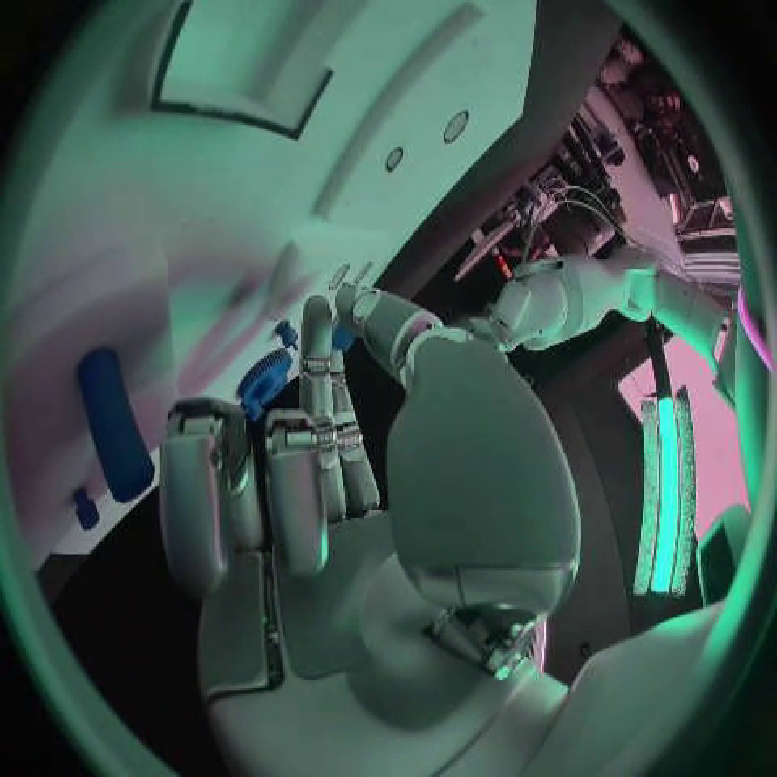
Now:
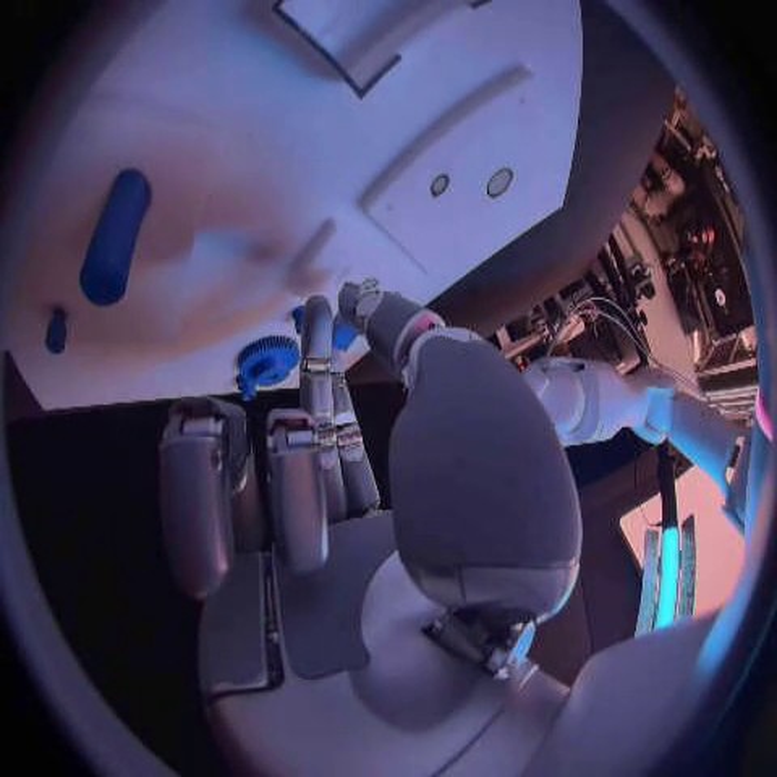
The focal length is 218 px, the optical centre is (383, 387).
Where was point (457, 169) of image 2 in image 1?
[410, 136]
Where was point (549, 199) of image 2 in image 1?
[509, 116]
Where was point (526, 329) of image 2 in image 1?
[498, 218]
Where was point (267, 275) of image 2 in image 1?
[246, 318]
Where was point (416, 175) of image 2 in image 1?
[370, 162]
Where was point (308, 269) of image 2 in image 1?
[283, 288]
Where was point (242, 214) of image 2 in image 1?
[206, 292]
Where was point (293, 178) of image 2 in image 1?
[244, 232]
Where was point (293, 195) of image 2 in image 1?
[249, 245]
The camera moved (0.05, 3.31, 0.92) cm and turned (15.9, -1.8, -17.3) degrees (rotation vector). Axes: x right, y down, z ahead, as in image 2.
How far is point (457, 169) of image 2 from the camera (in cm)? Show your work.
In image 1: (410, 136)
Lens distortion: too large to triangulate
Depth by eye ≈ 9.8 cm
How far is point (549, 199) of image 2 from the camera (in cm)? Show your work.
In image 1: (509, 116)
Lens distortion: too large to triangulate
Depth by eye ≈ 14.3 cm
